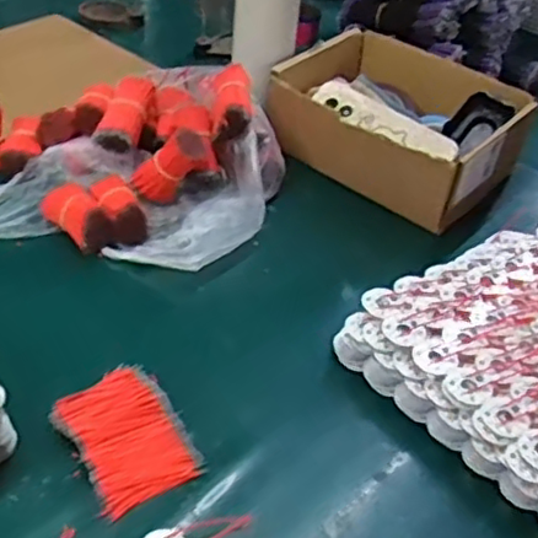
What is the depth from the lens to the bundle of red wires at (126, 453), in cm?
50.5
